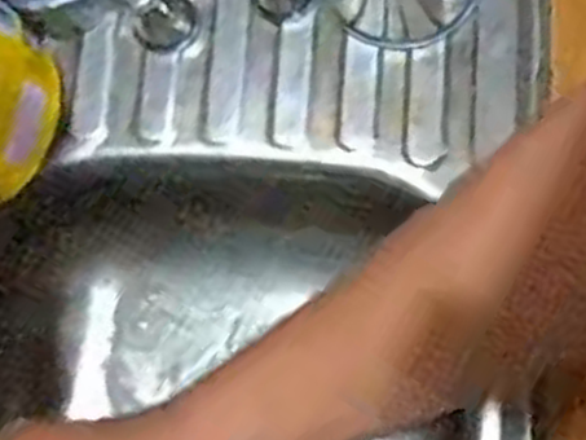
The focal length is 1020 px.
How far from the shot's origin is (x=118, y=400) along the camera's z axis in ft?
2.40

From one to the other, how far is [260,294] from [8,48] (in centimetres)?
23.1

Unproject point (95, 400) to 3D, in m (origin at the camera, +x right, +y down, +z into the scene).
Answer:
(-0.130, 0.121, 0.733)

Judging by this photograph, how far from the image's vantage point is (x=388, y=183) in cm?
61.5

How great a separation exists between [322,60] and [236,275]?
18.2cm

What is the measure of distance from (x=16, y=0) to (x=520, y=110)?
30.1cm

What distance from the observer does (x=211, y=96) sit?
643 millimetres

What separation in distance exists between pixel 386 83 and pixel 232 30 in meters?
0.11

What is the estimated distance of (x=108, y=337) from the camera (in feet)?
2.46

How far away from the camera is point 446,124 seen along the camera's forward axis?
0.60m

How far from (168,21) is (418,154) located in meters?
0.18

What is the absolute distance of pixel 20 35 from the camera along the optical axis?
0.62m

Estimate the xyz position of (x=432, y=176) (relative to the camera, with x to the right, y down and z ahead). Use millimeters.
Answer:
(84, -26, 605)

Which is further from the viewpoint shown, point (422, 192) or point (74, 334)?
point (74, 334)

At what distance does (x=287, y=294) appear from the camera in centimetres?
71.2

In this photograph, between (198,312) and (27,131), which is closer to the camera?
(27,131)

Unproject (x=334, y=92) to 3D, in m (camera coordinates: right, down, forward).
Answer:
(0.026, -0.078, 0.621)

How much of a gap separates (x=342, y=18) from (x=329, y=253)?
166mm

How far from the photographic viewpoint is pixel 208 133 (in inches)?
25.12

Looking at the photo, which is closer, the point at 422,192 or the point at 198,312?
the point at 422,192

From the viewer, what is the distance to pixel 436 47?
2.024 feet
